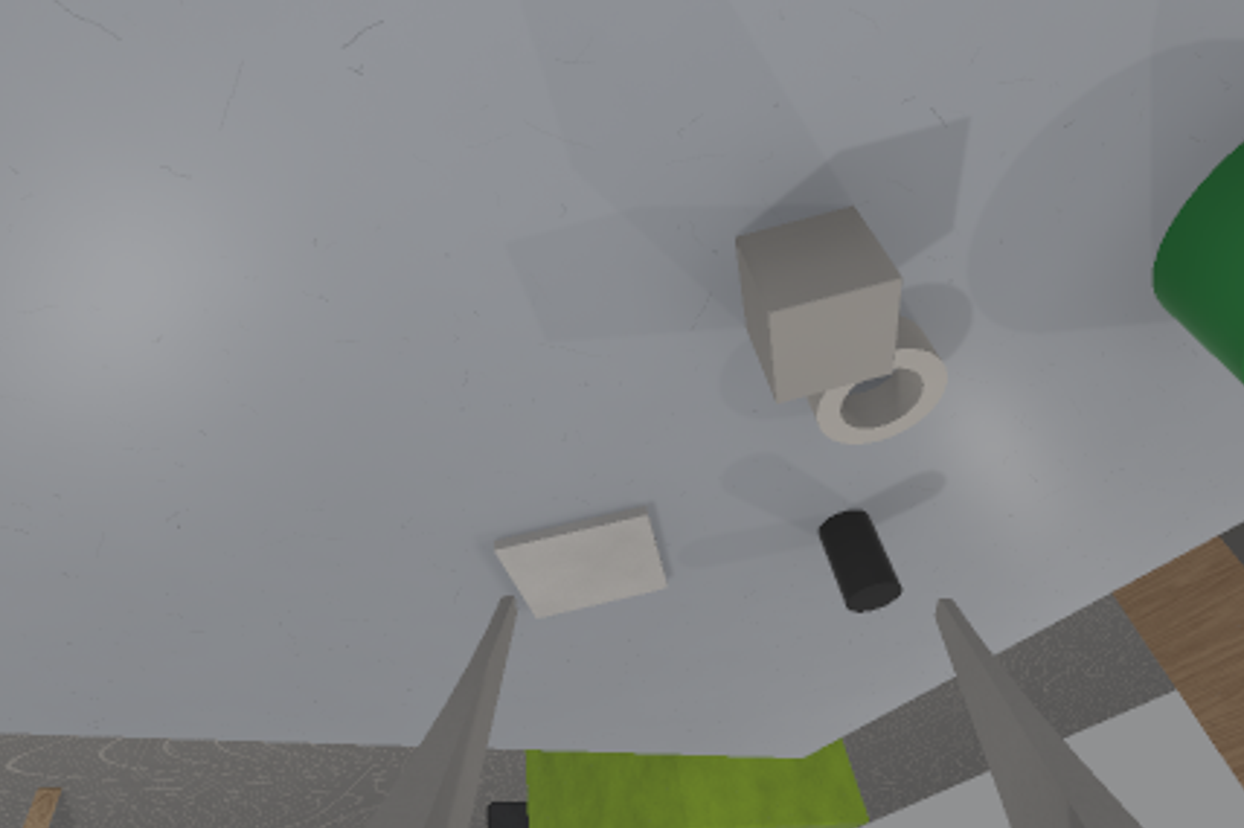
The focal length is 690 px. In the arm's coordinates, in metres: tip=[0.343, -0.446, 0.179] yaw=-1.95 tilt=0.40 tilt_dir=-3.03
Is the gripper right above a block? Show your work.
Block: at (818, 303)
Spot straight below the gripper: (629, 237)
Offset right in the image ~ 0.047 m
Offset up in the image ~ -0.001 m
Image right, in the arm's axes = (cos(yaw), sin(yaw)) = (cos(-1.95), sin(-1.95)) = (-0.370, -0.929)
Image up, in the arm's axes = (-sin(yaw), cos(yaw)) = (0.929, -0.370)
Move = offset right * image right + offset up * image up = 0.047 * (-0.370, -0.929) + (-0.001) * (0.929, -0.370) = (-0.018, -0.043) m
Target = tip + move = (0.343, -0.446) + (-0.018, -0.043) = (0.325, -0.489) m
Length of the move = sqrt((-0.018)**2 + (-0.043)**2) = 0.047 m
Lined up (within 0.02 m)? 0.047 >= 0.02, so no
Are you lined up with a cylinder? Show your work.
Cylinder: at (858, 562)
Spot straight below the gripper: (629, 237)
Offset right in the image ~ 0.100 m
Offset up in the image ~ -0.170 m
Image right, in the arm's axes = (cos(yaw), sin(yaw)) = (cos(-1.95), sin(-1.95)) = (-0.370, -0.929)
Image up, in the arm's axes = (-sin(yaw), cos(yaw)) = (0.929, -0.370)
Move = offset right * image right + offset up * image up = 0.100 * (-0.370, -0.929) + (-0.170) * (0.929, -0.370) = (-0.195, -0.030) m
Target = tip + move = (0.343, -0.446) + (-0.195, -0.030) = (0.148, -0.476) m
Length of the move = sqrt((-0.195)**2 + (-0.030)**2) = 0.197 m
Lined up (within 0.02 m)? 0.197 >= 0.02, so no
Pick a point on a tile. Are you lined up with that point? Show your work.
Tile: at (585, 562)
Spot straight below the gripper: (629, 237)
Offset right in the image ~ -0.028 m
Offset up in the image ~ -0.170 m
Image right, in the arm's axes = (cos(yaw), sin(yaw)) = (cos(-1.95), sin(-1.95)) = (-0.370, -0.929)
Image up, in the arm's axes = (-sin(yaw), cos(yaw)) = (0.929, -0.370)
Move = offset right * image right + offset up * image up = -0.028 * (-0.370, -0.929) + (-0.170) * (0.929, -0.370) = (-0.148, 0.089) m
Target = tip + move = (0.343, -0.446) + (-0.148, 0.089) = (0.195, -0.357) m
Length of the move = sqrt((-0.148)**2 + 0.089**2) = 0.173 m
Lined up (within 0.02 m)? 0.173 >= 0.02, so no
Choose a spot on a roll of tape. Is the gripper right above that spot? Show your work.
Roll of tape: at (885, 399)
Spot straight below the gripper: (629, 237)
Offset right in the image ~ 0.099 m
Offset up in the image ~ -0.080 m
Image right, in the arm's axes = (cos(yaw), sin(yaw)) = (cos(-1.95), sin(-1.95)) = (-0.370, -0.929)
Image up, in the arm's axes = (-sin(yaw), cos(yaw)) = (0.929, -0.370)
Move = offset right * image right + offset up * image up = 0.099 * (-0.370, -0.929) + (-0.080) * (0.929, -0.370) = (-0.111, -0.062) m
Target = tip + move = (0.343, -0.446) + (-0.111, -0.062) = (0.232, -0.508) m
Length of the move = sqrt((-0.111)**2 + (-0.062)**2) = 0.127 m
Lined up (within 0.02 m)? 0.127 >= 0.02, so no
